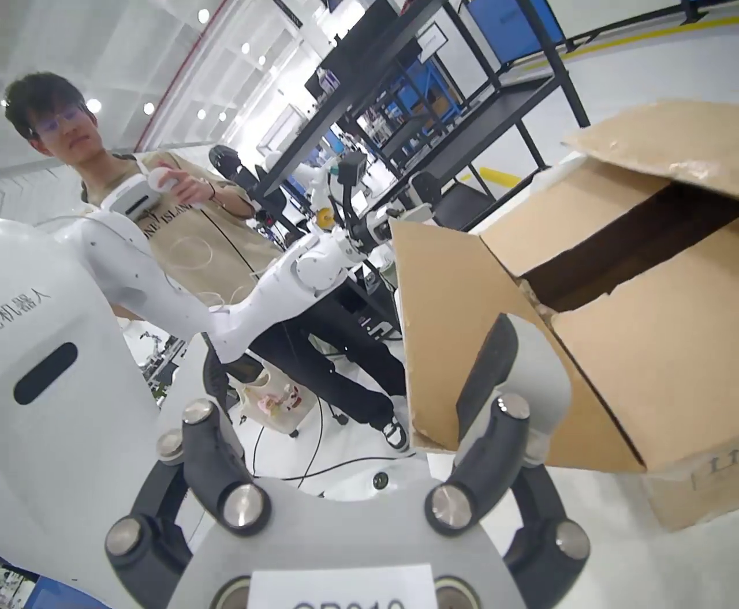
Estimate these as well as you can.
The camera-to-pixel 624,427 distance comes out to 0.141 m.
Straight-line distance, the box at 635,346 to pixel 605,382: 0.030 m.
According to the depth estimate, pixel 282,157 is 0.708 m from the camera.
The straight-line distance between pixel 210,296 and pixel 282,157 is 0.431 m.
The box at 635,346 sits 0.162 m from the camera.
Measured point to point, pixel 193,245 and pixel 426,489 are 0.890 m apart.
